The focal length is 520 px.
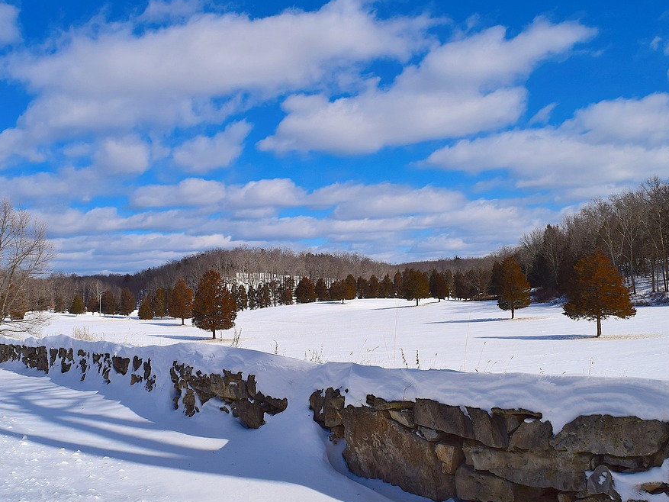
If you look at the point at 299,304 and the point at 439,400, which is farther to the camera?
the point at 299,304

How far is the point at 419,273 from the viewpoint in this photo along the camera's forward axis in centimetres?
6411

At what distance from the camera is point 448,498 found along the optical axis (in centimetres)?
419

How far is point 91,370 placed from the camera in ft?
31.6

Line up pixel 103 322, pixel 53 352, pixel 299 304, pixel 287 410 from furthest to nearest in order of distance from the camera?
pixel 299 304 → pixel 103 322 → pixel 53 352 → pixel 287 410

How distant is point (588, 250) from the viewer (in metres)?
52.6

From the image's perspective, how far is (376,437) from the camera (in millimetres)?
4720

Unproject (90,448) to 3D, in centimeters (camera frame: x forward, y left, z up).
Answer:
(572, 272, -219)

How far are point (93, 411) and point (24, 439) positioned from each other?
1519 millimetres

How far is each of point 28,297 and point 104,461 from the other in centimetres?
4327

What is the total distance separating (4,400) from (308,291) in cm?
6863

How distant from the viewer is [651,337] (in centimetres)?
1899

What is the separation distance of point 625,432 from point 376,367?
2123 millimetres

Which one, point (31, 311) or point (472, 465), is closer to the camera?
point (472, 465)

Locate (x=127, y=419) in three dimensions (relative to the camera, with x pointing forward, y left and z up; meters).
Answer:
(6.95, 2.79, -2.28)

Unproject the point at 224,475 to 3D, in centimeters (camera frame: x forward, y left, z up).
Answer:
(480, 102, -208)

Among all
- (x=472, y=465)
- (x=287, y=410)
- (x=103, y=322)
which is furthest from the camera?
(x=103, y=322)

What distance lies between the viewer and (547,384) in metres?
3.71

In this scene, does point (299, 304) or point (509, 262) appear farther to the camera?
point (299, 304)

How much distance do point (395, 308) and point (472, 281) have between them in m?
21.7

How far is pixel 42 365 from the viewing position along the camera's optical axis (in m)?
11.4

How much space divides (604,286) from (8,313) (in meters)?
31.7

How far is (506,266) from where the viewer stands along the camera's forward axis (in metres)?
37.3
